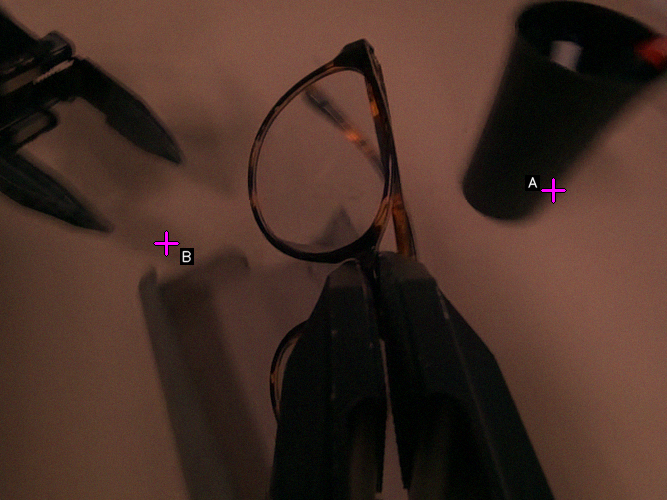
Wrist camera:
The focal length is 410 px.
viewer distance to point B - 235 mm
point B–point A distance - 228 mm
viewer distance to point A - 242 mm
